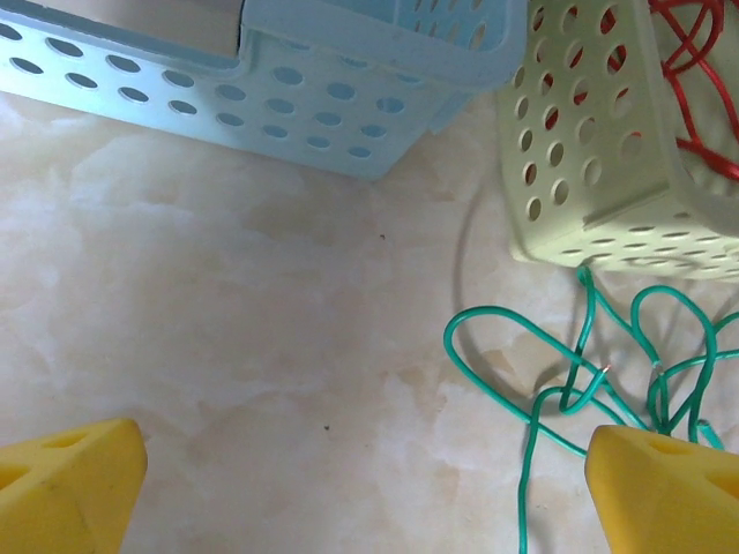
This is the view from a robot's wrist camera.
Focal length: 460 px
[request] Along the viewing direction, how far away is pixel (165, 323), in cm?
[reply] 14.8
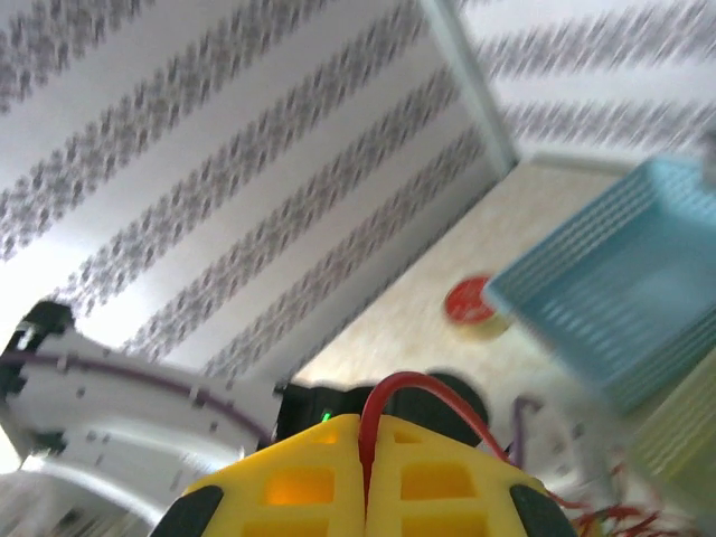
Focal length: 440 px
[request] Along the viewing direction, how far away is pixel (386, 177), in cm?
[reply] 83.9
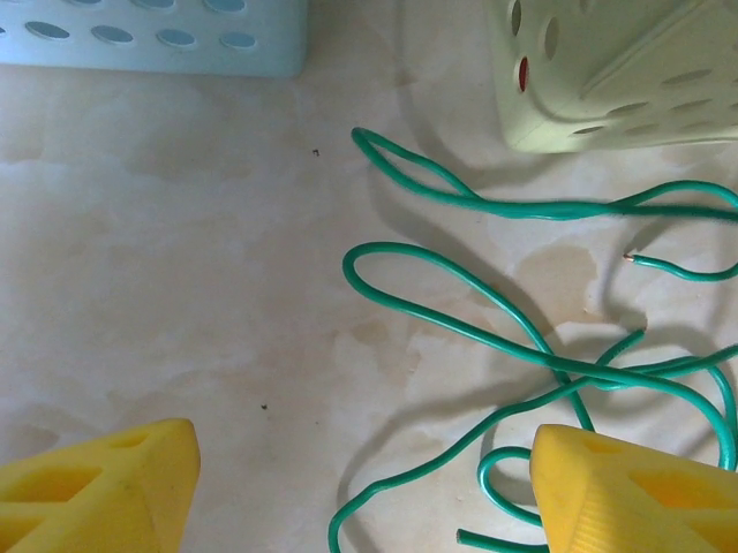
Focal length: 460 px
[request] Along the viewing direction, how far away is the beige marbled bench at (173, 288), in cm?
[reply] 12.7
